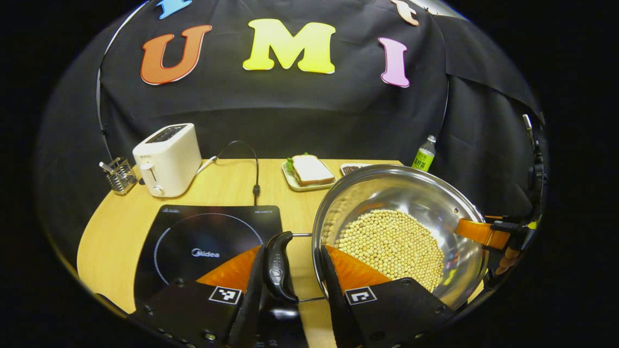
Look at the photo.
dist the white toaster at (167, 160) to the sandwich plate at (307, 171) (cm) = 39.3
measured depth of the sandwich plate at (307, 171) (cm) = 52.1
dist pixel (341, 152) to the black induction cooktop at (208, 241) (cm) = 71.6
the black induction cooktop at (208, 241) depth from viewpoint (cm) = 24.1
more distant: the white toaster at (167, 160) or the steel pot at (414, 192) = white toaster
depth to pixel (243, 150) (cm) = 69.2
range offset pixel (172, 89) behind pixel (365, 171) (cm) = 21.4
